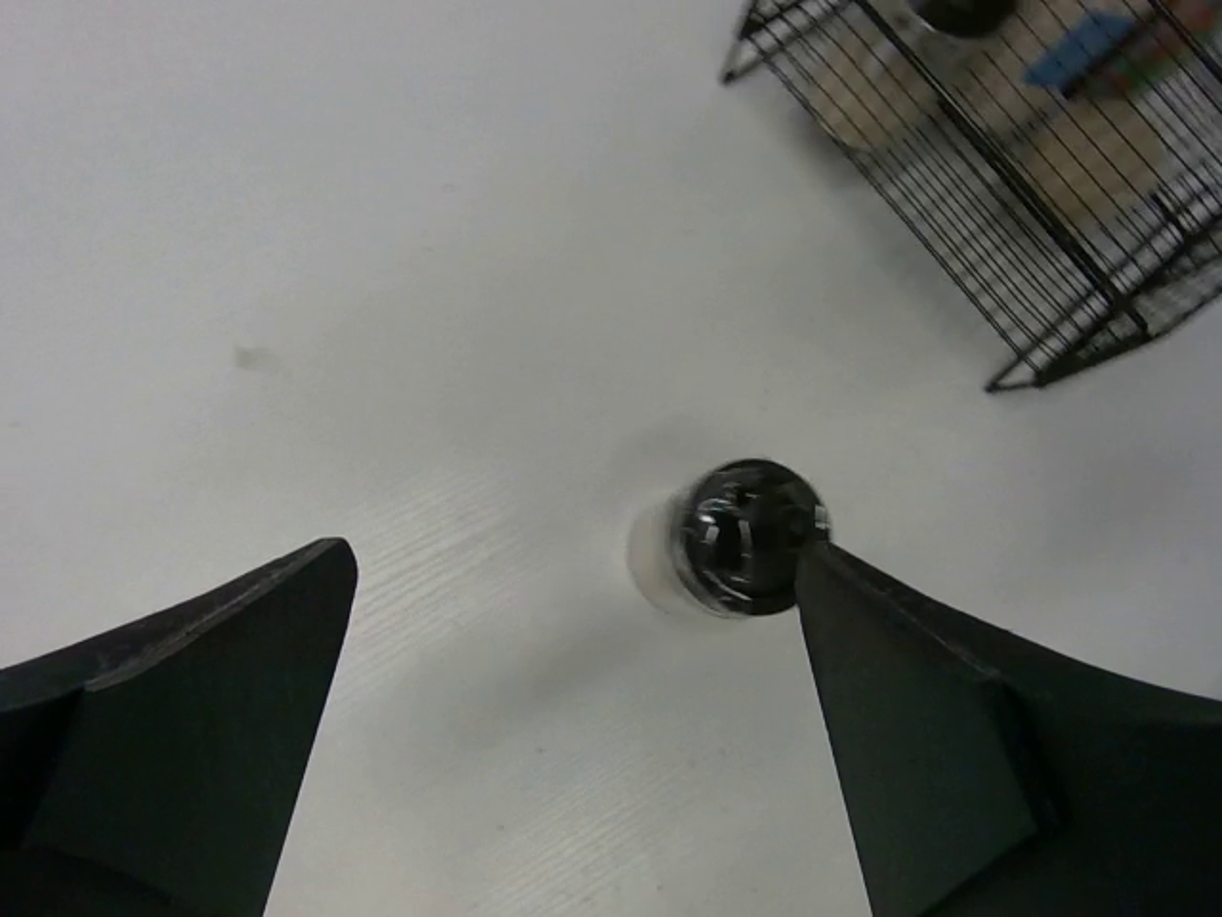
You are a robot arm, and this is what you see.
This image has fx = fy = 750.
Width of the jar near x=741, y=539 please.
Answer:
0.058 m
